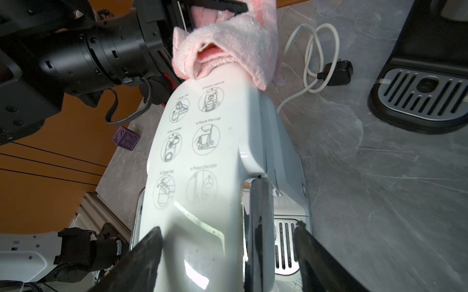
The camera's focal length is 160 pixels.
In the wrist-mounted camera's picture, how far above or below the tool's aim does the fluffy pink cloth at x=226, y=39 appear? up 0.098 meters
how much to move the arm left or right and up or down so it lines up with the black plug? right 0.211 meters / up 0.051 meters
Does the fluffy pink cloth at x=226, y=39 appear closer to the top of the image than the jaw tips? yes
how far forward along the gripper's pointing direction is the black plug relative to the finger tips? approx. 0.270 meters
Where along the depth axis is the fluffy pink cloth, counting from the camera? approx. 0.122 meters
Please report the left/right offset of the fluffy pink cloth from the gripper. left 0.003 meters
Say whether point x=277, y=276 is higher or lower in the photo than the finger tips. lower
